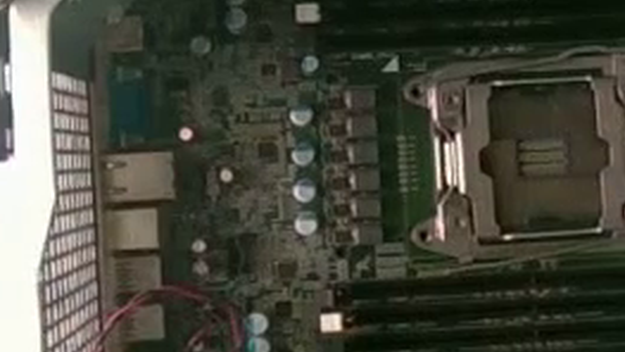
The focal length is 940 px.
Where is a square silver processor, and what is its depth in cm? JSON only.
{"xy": [540, 141], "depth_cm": 35.9}
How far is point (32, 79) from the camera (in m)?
0.224
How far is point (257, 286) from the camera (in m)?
0.358
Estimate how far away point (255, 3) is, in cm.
36.0
